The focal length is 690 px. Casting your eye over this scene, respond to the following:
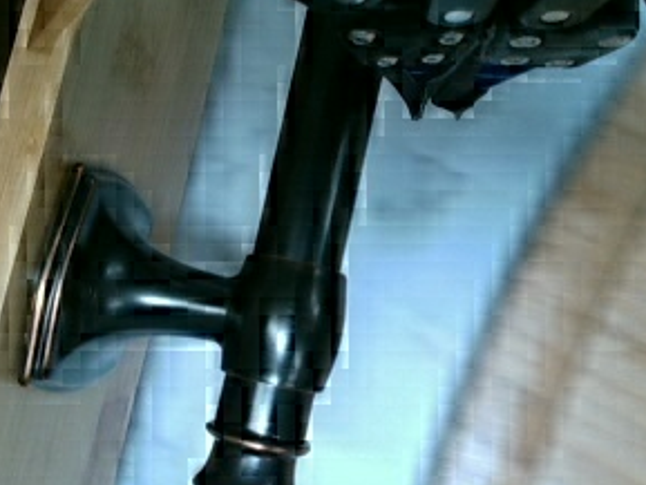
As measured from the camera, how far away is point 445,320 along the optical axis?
23.5 cm

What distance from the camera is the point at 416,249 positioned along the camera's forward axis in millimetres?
239

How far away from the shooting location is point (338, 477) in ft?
0.760

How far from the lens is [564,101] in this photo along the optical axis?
240 mm

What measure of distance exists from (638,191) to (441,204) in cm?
6.3

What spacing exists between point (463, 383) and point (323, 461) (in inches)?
2.13

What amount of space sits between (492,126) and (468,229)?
0.122 ft

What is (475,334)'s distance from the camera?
232 millimetres

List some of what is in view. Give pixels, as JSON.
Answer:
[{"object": "handle", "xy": [305, 253]}]

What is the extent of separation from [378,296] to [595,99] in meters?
0.099

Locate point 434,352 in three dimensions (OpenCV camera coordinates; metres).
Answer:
(0.037, 0.037, 0.234)

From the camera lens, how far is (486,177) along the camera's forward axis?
240 mm

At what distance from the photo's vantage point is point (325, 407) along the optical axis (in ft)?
0.775

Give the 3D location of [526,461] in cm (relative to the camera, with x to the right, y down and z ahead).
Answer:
(6.5, 7.0, 22.4)

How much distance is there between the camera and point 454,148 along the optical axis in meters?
0.242
